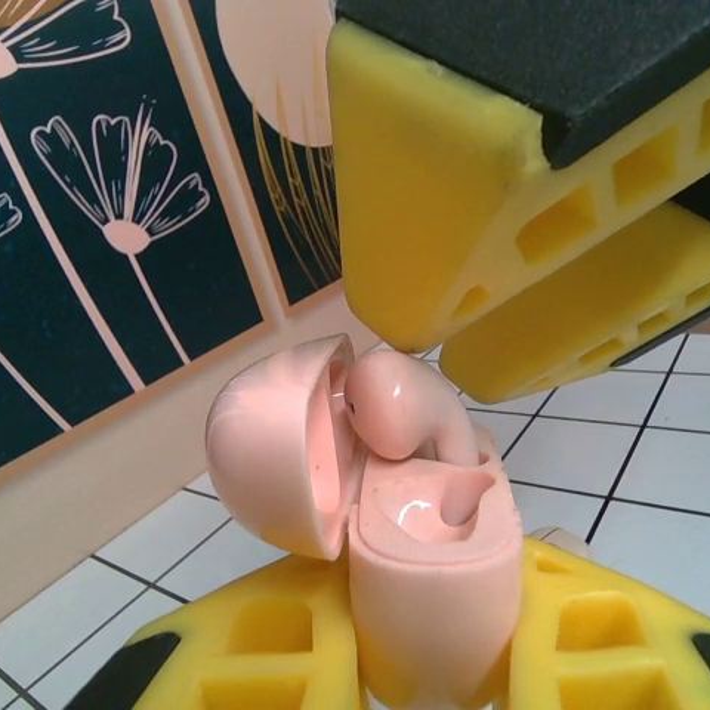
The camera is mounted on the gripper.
How broad is the earbud in mm? Format: JSON
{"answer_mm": 18}

Depth reading at the lid in mm? Format: JSON
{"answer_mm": 62}

